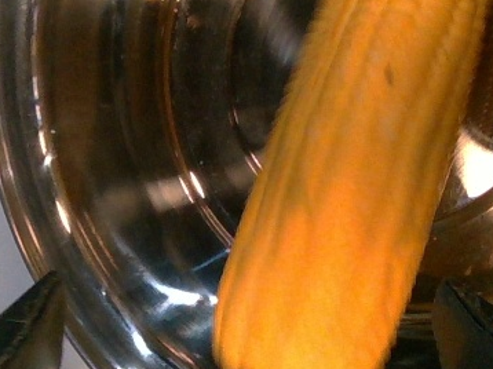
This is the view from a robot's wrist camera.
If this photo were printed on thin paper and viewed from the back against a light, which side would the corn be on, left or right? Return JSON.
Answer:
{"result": "left"}
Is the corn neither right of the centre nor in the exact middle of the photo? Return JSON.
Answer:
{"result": "no"}
